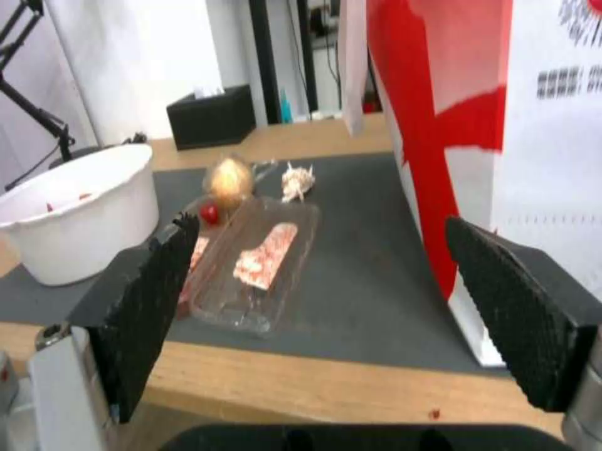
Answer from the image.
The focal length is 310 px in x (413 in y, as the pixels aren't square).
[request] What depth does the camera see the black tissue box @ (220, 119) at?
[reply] Roughly 802 millimeters
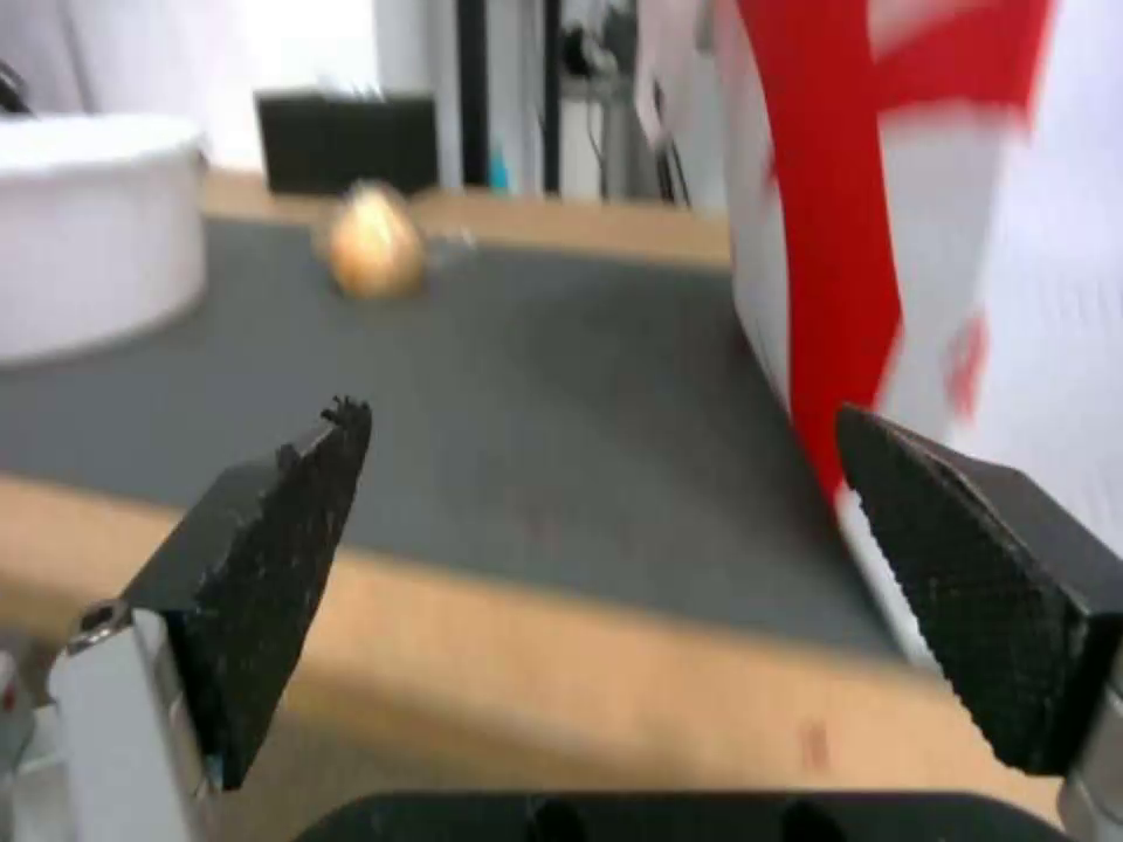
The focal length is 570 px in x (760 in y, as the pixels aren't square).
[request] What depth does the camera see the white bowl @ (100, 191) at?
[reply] Roughly 345 millimeters
